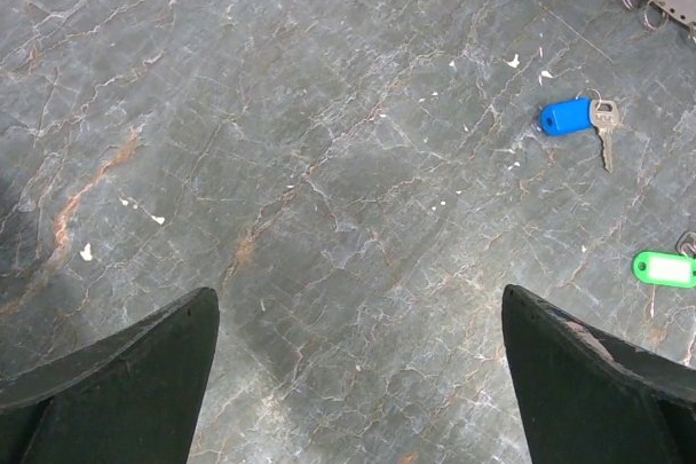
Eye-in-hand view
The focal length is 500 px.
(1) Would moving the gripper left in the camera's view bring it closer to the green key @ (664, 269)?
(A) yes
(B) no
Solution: (B)
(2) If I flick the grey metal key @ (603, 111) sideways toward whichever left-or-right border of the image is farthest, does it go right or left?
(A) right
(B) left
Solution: (B)
